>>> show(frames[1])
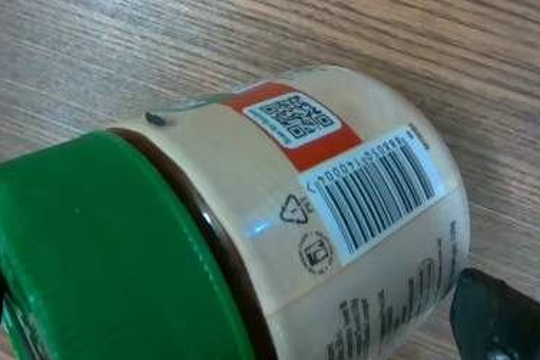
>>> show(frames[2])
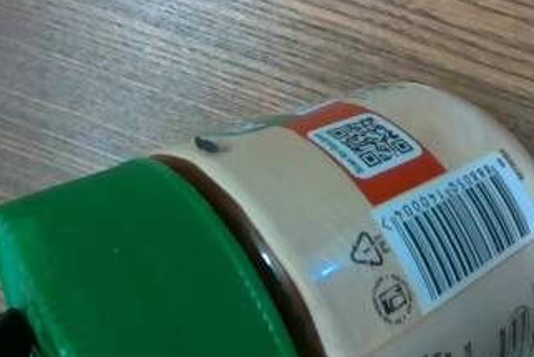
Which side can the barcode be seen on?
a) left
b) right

b) right

